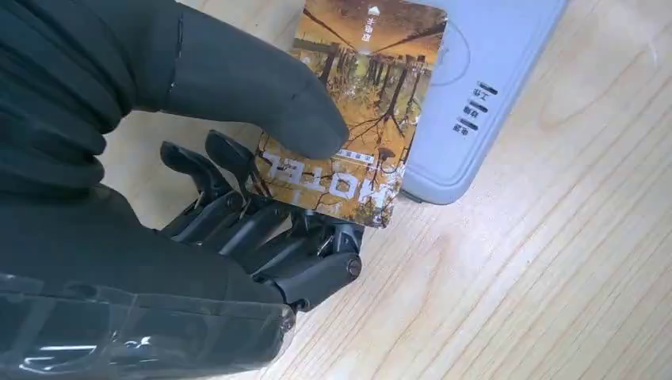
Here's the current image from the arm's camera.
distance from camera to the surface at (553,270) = 16.9 centimeters
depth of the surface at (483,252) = 16.6 centimeters
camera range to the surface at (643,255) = 17.1 centimeters
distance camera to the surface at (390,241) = 16.6 centimeters
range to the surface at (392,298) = 16.8 centimeters
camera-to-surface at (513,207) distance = 16.5 centimeters
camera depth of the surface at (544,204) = 16.6 centimeters
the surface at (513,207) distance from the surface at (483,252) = 2.6 centimeters
